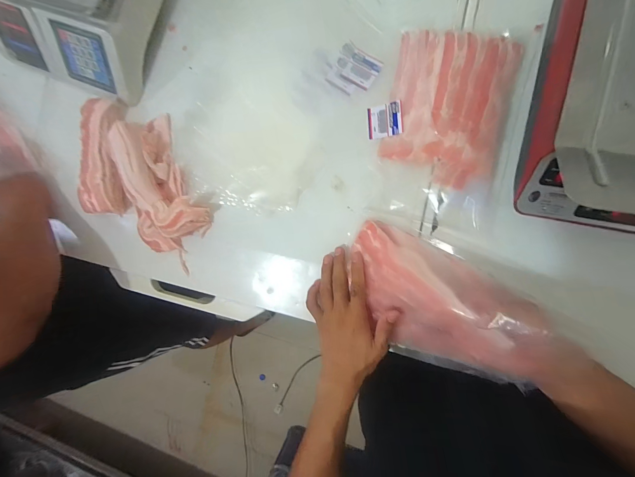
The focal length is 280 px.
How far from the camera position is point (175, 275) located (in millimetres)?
503

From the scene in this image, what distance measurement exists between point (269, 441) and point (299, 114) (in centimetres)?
167.4

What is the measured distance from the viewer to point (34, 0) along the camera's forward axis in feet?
1.47

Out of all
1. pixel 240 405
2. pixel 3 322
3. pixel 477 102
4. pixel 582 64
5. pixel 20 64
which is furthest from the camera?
pixel 240 405

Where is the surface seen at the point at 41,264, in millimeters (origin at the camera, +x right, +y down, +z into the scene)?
(-512, 49, 518)

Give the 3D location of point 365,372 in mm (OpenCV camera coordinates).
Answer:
(68, 189, 393)

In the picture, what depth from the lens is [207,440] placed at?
4.829ft

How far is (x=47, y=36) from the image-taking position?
1.591ft

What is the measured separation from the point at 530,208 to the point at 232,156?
1.452ft

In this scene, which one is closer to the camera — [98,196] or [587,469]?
[587,469]

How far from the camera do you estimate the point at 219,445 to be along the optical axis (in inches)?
57.07

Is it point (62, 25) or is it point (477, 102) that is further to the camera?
point (62, 25)

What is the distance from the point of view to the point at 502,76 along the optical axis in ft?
1.27

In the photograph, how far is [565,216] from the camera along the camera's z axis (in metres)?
0.35

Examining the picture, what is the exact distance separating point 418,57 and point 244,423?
68.36 inches

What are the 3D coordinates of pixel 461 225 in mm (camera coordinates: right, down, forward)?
(206, -19, 400)

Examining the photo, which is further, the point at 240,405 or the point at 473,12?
the point at 240,405

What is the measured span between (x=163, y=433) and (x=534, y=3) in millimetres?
2201

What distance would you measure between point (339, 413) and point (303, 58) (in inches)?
21.27

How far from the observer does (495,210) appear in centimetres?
39.7

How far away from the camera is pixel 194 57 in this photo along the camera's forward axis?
0.50 m

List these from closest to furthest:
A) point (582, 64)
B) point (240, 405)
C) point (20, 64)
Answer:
point (582, 64) < point (20, 64) < point (240, 405)
